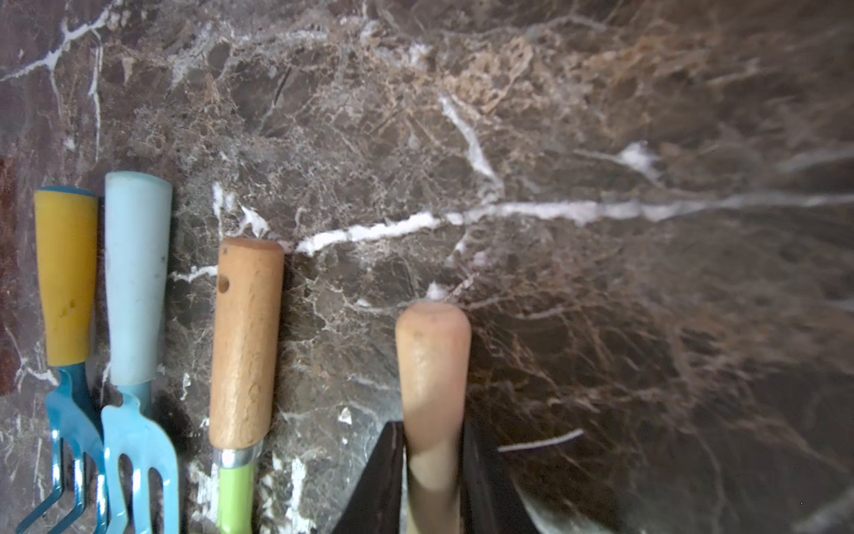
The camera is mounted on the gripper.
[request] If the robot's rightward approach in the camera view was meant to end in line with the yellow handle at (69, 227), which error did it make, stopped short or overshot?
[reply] Overshot
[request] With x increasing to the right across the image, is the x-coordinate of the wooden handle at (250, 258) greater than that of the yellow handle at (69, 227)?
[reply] Yes
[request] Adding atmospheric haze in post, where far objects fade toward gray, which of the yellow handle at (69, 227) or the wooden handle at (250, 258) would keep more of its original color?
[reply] The wooden handle
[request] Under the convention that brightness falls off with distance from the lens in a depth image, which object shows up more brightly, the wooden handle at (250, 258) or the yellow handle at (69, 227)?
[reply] The wooden handle
